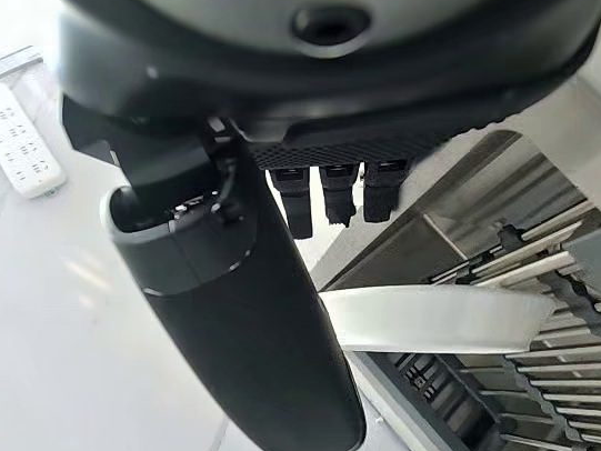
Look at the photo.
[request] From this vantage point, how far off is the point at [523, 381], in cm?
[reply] 28.0
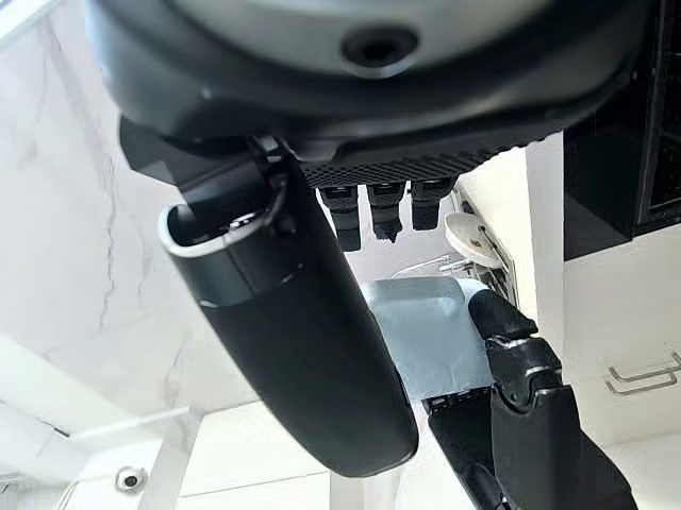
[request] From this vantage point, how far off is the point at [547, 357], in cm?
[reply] 15.5
